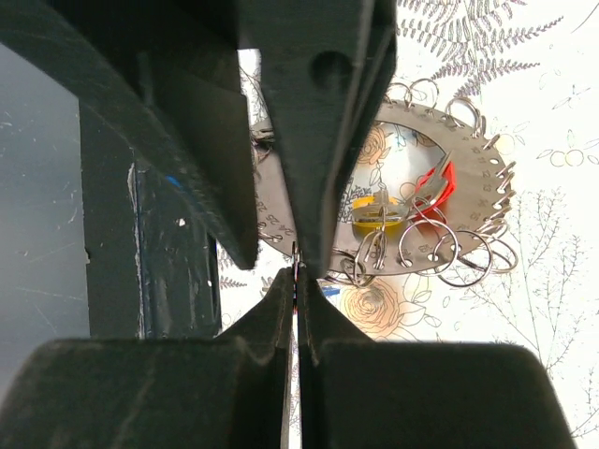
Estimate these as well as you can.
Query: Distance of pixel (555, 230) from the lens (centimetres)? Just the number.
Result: 20.7
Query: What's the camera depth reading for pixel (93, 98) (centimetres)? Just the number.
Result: 8.0
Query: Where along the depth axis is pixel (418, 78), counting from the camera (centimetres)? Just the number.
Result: 23.2
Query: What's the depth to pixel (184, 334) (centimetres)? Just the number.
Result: 28.0
